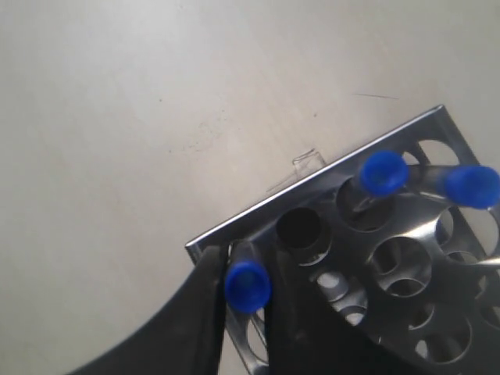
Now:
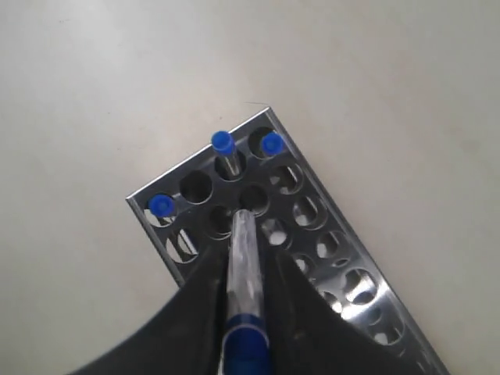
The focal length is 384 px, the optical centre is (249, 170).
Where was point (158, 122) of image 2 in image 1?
[228, 116]
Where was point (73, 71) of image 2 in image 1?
[117, 40]
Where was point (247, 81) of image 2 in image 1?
[358, 63]
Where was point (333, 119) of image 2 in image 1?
[490, 124]
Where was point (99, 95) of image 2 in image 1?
[149, 75]
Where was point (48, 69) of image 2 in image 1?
[85, 37]
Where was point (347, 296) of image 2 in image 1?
out of view
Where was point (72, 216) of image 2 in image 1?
[105, 238]
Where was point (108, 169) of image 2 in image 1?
[155, 178]
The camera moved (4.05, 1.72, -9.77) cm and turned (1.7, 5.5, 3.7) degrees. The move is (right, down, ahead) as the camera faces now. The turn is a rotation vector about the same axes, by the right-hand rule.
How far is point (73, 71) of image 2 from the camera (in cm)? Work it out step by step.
In image 1: (117, 40)
Lens distortion: small
With the camera's turn undone = (117, 40) rotated by (-1.7, -5.5, -3.7) degrees = (68, 58)
Disparity in y = 58 − 71 = -13 px
Pixels from centre = 58 − 170 = -112 px
Depth = (focal length × move down − pixels from centre × move ahead) ÷ disparity = (384 × 1.72 − (-112) × (-9.77)) ÷ (-13) = (660.48 − 1094.24) ÷ (-13) = -433.76 ÷ (-13) = 33.4 cm
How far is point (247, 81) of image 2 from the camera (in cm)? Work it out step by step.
In image 1: (358, 63)
Lens distortion: small
With the camera's turn undone = (358, 63) rotated by (-1.7, -5.5, -3.7) degrees = (312, 72)
Disparity in x = 312 − 247 = 65 px
Pixels from centre = 312 − 249 = 63 px
Depth = (focal length × move right − pixels from centre × move ahead) ÷ disparity = (384 × 4.05 − 63 × (-9.77)) ÷ 65 = (1555.2 − (-615.51)) ÷ 65 = 2170.71 ÷ 65 = 33.4 cm
